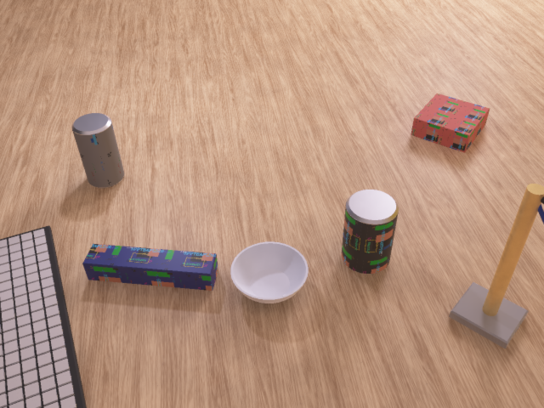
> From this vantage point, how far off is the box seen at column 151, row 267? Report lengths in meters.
0.787
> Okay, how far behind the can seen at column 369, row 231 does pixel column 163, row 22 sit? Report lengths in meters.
0.789
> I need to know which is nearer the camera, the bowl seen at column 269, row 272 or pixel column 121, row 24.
bowl seen at column 269, row 272
